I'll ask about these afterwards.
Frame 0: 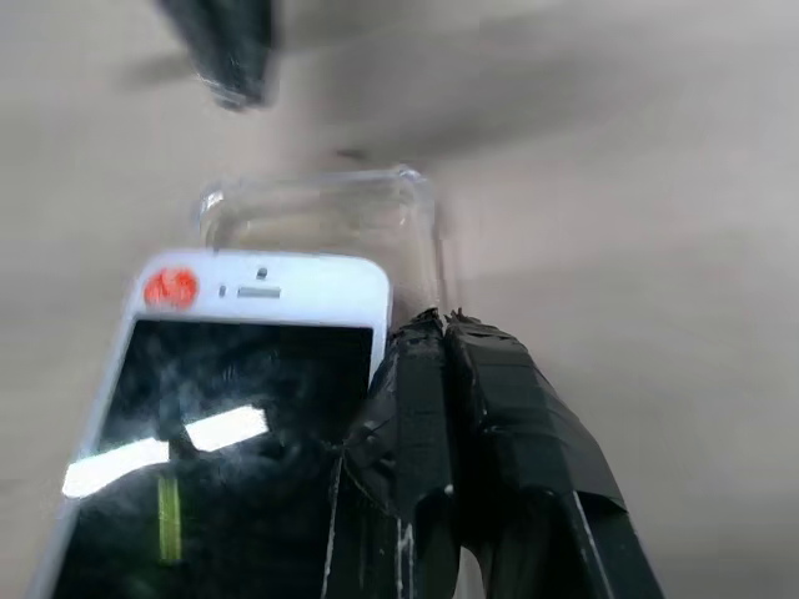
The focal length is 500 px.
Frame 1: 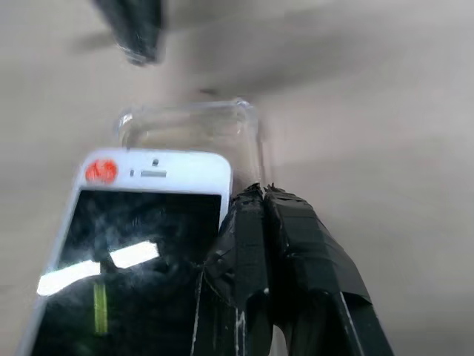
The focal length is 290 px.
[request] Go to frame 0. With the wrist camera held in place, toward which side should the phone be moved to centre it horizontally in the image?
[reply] right
